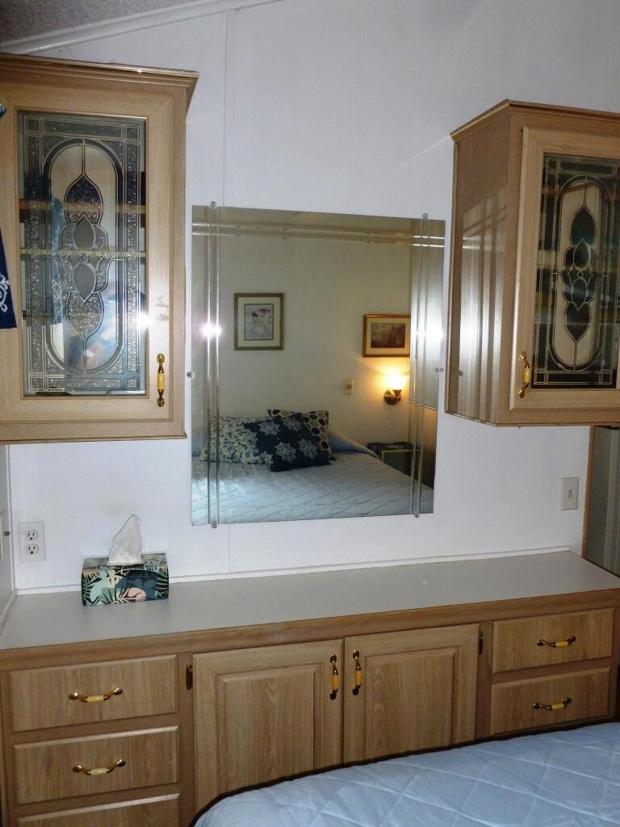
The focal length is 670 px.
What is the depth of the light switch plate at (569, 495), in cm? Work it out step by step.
Endpoints: (570, 477), (570, 510)
Physical span ≈ 11.5 cm
Apparent span = 510 - 477 = 33 px
Distance from the camera = focal length · physical span / apparent span = 670 · 11.5 / 33 = 233.5 cm
